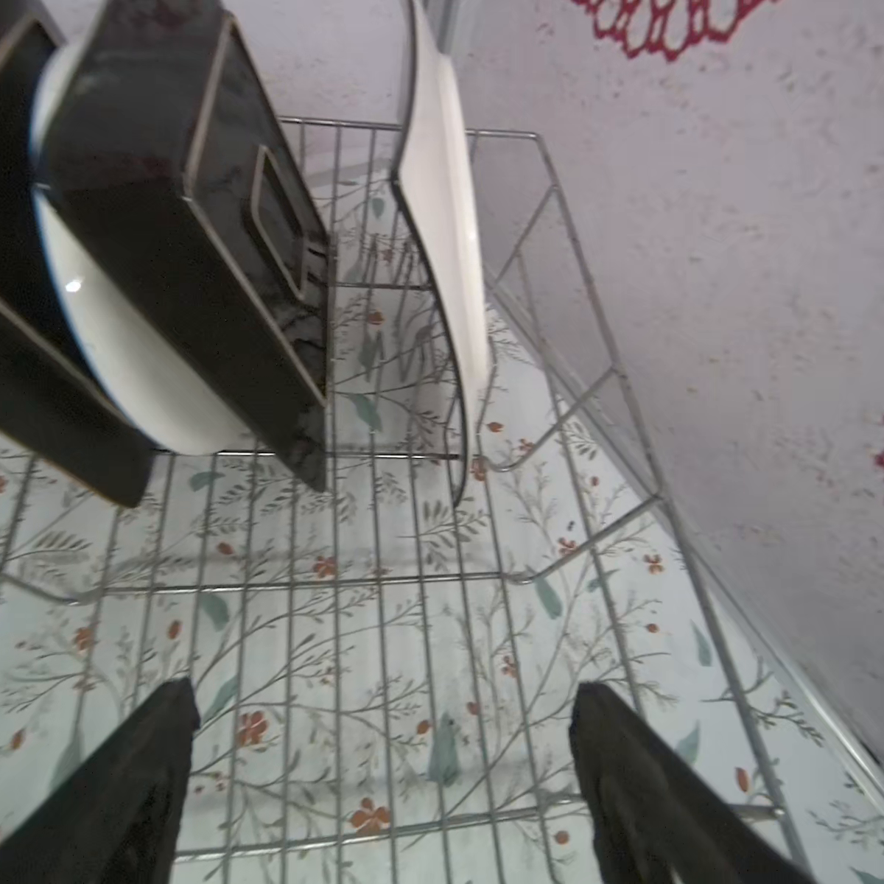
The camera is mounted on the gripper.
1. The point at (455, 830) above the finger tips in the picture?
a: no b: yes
a
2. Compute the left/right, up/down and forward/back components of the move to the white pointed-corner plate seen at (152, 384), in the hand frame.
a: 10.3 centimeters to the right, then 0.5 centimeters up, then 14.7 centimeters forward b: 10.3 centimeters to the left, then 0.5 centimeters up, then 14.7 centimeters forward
b
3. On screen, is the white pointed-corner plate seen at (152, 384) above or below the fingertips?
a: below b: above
b
